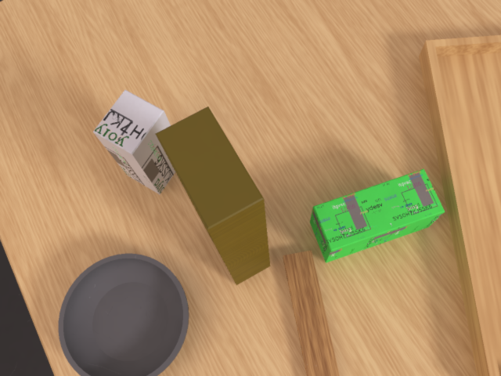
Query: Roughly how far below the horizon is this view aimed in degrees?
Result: 70
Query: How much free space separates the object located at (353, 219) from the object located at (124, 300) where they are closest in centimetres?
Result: 11
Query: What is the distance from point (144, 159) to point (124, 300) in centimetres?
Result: 12
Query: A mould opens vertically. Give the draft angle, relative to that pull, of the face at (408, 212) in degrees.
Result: 90
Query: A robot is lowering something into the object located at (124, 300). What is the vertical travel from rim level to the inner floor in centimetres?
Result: 2
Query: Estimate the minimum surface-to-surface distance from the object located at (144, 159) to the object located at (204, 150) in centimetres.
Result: 5
